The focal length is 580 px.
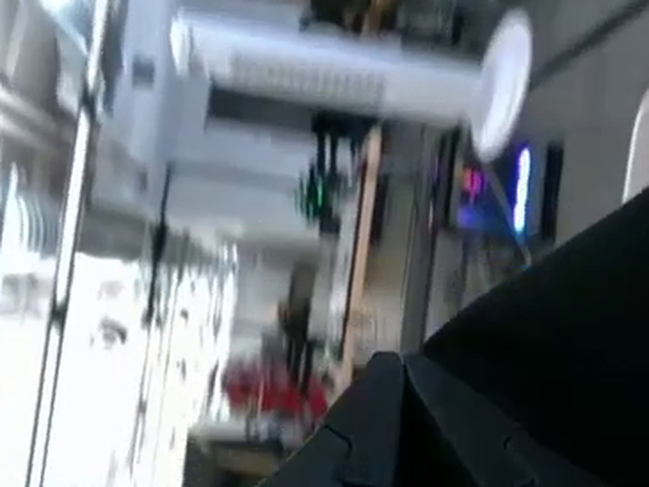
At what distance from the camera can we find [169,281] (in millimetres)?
4289

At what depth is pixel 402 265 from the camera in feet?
9.940

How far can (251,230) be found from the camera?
437.1cm

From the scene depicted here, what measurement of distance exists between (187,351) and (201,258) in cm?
68.9

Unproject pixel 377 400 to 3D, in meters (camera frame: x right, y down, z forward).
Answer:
(0.008, 0.022, 0.080)

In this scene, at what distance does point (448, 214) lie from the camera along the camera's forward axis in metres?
2.797

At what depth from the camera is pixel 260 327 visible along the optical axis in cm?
424.8

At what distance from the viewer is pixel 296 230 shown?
434.3cm

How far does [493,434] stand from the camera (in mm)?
68

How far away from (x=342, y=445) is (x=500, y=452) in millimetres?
18

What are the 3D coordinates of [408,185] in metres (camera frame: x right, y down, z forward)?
(0.450, -0.305, 3.086)

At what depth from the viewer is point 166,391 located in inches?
163.26

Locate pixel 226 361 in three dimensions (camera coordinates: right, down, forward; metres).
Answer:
(-0.711, 0.868, 4.207)

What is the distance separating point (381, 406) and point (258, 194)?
14.362 ft

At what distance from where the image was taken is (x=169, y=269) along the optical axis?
4.303 m
